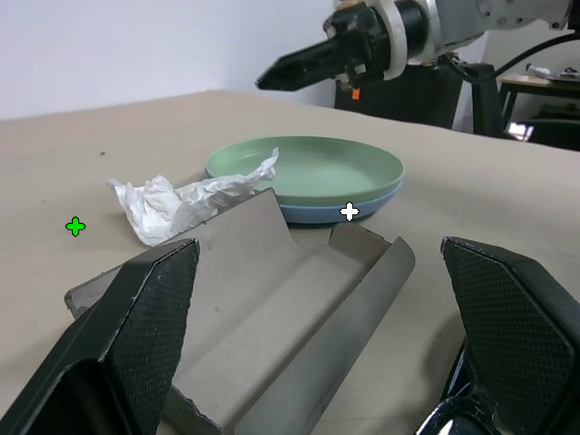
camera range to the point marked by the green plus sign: 29.0 cm
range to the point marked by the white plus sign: 29.3 cm
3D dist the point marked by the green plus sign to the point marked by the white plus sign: 22.6 cm
